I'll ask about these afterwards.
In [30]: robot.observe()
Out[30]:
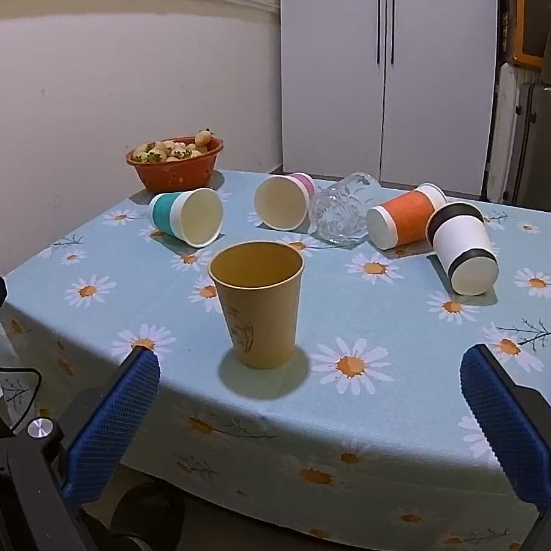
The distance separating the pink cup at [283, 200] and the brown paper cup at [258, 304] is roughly 27 cm.
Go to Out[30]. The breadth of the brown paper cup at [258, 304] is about 6 cm.
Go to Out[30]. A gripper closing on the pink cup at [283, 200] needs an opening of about 8 cm.
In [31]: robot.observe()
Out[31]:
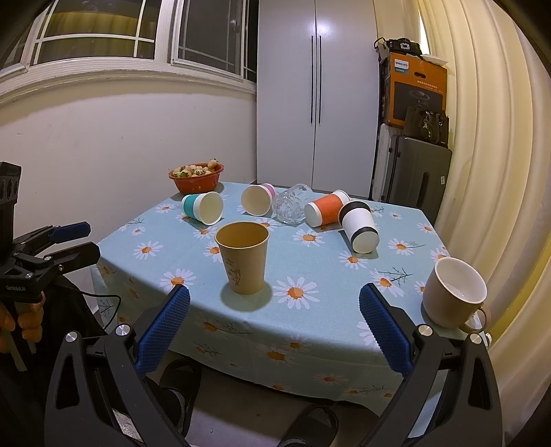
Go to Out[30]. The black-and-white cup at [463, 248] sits 36 cm from the camera.
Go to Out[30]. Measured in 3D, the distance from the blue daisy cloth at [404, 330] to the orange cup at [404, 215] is 16 cm.
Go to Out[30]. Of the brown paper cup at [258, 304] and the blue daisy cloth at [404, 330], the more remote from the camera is the blue daisy cloth.
